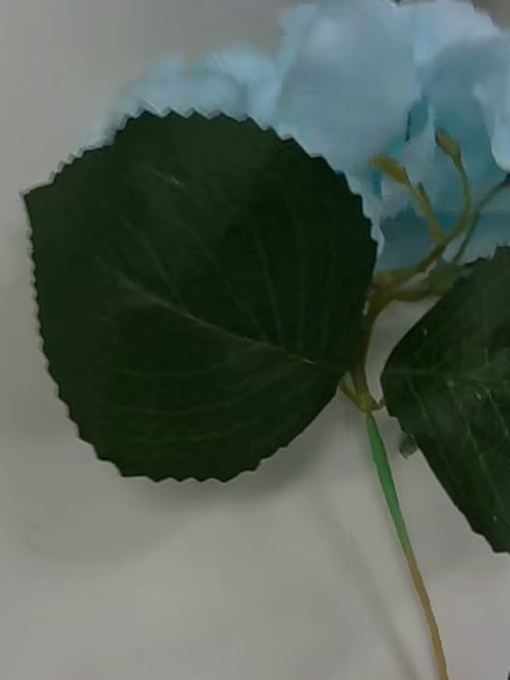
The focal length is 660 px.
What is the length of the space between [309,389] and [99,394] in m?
0.05

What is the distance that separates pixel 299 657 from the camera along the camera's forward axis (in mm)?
215

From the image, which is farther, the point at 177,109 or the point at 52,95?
the point at 52,95

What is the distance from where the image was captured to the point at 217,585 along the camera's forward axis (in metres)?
0.21

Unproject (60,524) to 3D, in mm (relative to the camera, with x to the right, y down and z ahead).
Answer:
(-59, 56, 194)

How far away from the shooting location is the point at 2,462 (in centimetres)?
19.0

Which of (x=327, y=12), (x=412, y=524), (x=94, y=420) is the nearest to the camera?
(x=327, y=12)

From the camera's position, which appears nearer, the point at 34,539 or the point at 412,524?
the point at 34,539

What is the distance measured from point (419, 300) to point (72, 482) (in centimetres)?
12.5

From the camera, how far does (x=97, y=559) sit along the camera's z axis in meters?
0.20

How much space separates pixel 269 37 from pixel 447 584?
0.20 metres

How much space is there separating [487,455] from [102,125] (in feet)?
0.48

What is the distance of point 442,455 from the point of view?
0.17 metres

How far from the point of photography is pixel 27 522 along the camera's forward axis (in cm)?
19.1

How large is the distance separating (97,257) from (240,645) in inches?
5.32

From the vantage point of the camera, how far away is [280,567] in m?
0.21

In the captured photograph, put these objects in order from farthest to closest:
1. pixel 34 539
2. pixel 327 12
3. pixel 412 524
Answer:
pixel 412 524 > pixel 34 539 > pixel 327 12

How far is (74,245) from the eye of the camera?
0.525 ft

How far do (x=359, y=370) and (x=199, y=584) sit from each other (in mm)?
87

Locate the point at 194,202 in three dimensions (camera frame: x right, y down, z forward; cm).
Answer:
(-1.4, -3.1, 14.9)

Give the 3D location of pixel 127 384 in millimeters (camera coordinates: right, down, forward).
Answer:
(-31, 11, 157)

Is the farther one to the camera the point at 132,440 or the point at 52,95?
the point at 52,95

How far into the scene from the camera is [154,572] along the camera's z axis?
20.2 centimetres
